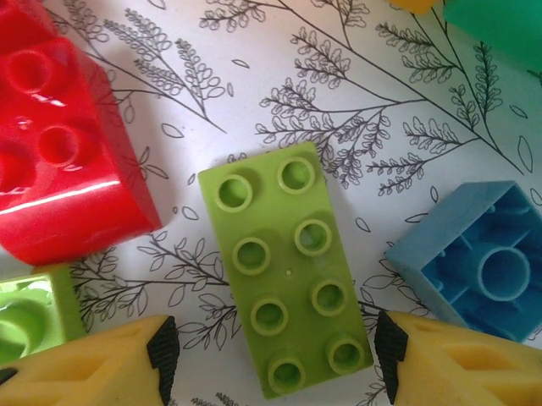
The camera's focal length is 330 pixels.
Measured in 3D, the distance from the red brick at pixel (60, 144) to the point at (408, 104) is 92 mm.
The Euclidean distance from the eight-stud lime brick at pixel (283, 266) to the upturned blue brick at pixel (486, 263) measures 52 mm.
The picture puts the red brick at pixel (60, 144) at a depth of 70 mm.
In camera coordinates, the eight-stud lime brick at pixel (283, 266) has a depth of 86 mm.
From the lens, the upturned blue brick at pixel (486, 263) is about 83 mm away.
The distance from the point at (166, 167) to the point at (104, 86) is 26 mm.
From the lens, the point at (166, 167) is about 93 mm away.
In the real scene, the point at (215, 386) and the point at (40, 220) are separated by 65 mm, point to point.
